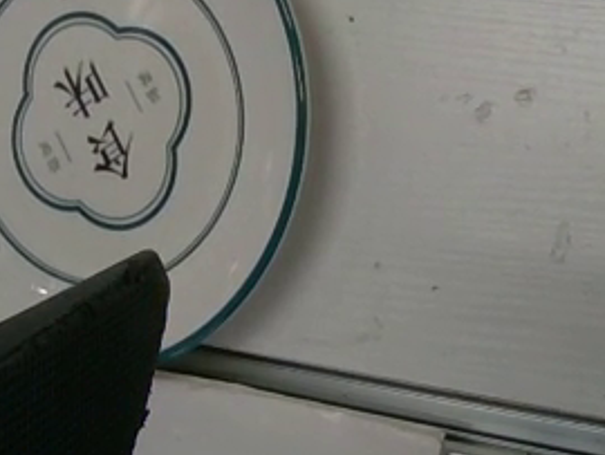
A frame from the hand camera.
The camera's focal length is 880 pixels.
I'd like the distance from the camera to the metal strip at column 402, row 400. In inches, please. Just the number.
12.6

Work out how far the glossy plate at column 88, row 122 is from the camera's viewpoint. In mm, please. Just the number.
364

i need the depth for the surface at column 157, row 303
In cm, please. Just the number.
15.5

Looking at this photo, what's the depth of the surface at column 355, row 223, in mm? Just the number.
320

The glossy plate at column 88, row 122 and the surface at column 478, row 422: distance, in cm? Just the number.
19.2

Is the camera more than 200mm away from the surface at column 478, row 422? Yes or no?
yes

